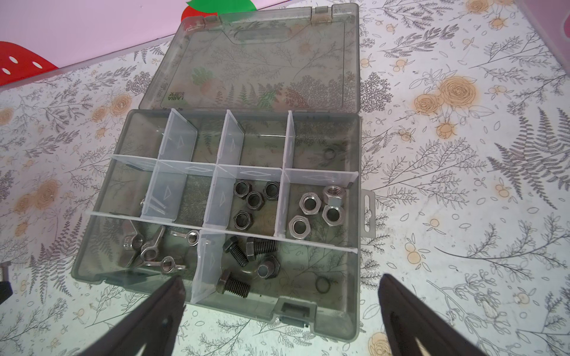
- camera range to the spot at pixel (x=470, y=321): 190 mm
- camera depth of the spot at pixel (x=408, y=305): 74 mm
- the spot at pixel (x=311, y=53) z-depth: 308 mm
